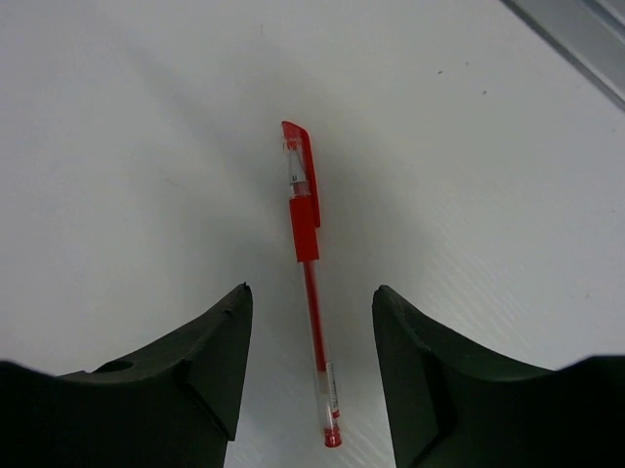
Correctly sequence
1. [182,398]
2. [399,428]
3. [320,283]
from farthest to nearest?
[320,283]
[399,428]
[182,398]

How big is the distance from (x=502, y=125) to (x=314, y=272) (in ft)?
0.369

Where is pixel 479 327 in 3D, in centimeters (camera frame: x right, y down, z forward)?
(7.3, 4.0, 17.5)

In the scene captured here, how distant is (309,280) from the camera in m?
0.177

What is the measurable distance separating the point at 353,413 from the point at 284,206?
0.332 ft

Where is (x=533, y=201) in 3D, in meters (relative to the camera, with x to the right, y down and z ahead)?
(0.099, -0.017, 0.177)

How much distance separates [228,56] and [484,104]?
4.99 inches

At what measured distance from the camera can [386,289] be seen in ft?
0.463

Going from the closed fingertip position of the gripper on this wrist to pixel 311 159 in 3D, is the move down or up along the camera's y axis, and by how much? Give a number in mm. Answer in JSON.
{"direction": "up", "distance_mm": 59}

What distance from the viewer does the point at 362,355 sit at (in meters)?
0.176

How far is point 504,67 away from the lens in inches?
7.16

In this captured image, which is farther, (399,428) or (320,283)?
(320,283)

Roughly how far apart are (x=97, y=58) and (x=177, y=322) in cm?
13.8

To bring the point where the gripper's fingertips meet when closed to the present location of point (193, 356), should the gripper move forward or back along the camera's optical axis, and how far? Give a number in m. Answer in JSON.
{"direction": "back", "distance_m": 0.068}

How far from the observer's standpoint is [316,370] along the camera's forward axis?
0.577 feet

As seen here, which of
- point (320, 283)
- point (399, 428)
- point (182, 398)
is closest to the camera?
point (182, 398)

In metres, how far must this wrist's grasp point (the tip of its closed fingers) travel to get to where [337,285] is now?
0.032

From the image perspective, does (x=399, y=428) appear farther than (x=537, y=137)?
No

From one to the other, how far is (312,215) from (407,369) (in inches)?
3.76

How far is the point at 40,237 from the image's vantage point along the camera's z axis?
0.187m

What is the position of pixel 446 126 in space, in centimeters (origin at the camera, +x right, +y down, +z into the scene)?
(6.0, -5.3, 18.1)

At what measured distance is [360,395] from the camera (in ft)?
0.575

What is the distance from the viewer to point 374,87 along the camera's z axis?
184mm

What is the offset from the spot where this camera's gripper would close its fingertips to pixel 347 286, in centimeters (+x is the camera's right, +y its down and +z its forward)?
(1.6, 0.0, 3.0)

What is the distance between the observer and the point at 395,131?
0.598ft

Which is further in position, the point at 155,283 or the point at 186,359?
the point at 155,283
